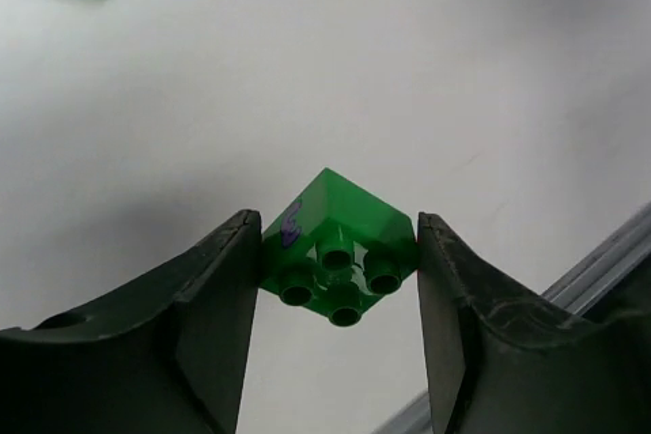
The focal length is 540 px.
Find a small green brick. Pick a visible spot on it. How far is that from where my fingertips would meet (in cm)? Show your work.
Where the fingertips would meet: at (338, 224), depth ≈ 14.9 cm
Small green brick: at (339, 251), depth ≈ 12.7 cm
Forward = object depth − fingertip depth = 12.7 − 14.9 = -2.2 cm
Right of the fingertips ≈ 0.1 cm
Down from the fingertips ≈ 0.4 cm
Distance = √(forward² + right² + down²) = √((-2.2)² + 0.1² + 0.4²) = 2.2 cm
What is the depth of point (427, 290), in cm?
12.0
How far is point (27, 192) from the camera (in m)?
0.229
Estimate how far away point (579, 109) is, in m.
0.439
